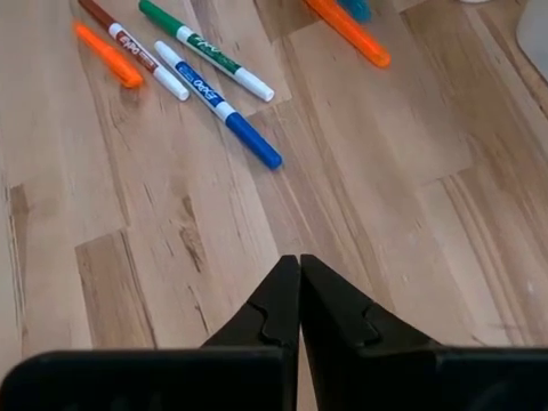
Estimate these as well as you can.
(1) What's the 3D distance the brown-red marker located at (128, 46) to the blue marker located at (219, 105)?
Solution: 9.6 centimetres
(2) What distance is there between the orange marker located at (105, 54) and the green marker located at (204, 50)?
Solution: 7.9 centimetres
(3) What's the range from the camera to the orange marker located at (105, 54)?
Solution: 27.3 centimetres
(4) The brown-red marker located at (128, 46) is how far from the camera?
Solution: 27.4 centimetres
